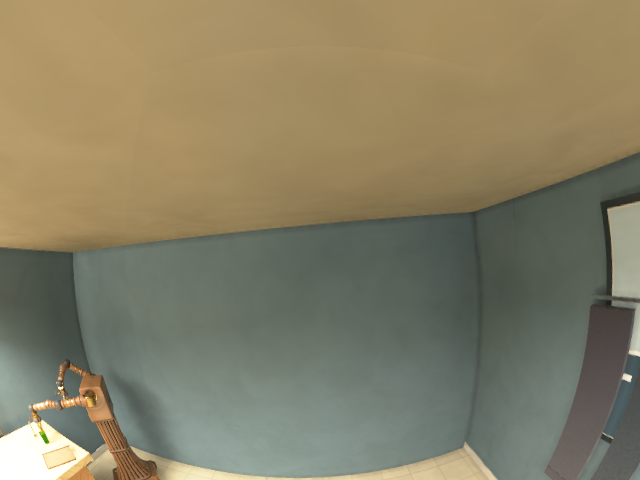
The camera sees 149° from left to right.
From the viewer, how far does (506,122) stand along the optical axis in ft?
1.43

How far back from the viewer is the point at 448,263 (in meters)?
1.90

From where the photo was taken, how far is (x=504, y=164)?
726 mm

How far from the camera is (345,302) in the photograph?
188.2cm

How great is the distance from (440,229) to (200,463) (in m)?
3.53

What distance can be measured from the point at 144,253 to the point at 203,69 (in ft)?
7.39

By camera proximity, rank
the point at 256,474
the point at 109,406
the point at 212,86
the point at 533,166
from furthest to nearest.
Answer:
the point at 256,474
the point at 109,406
the point at 533,166
the point at 212,86

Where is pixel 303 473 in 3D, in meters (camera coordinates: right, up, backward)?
(-0.170, -2.406, -1.732)

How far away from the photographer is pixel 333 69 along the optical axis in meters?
0.31

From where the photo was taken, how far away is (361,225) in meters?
1.93

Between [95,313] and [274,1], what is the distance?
10.422 ft

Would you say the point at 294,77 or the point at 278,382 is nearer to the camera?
the point at 294,77

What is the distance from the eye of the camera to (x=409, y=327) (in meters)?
1.86

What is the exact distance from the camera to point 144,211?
0.93 m

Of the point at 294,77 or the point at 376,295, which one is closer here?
the point at 294,77

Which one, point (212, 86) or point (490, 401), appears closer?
point (212, 86)

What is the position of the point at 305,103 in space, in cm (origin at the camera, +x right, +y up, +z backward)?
(-2.6, 24.6, -39.8)

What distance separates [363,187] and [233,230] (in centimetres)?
119.5

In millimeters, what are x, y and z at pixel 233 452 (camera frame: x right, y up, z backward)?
(-885, -2173, -1753)

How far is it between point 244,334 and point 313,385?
2.363 feet

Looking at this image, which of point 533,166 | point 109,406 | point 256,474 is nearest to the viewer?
point 533,166

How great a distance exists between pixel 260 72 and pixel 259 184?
549mm

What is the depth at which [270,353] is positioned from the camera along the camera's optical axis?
184.9 centimetres
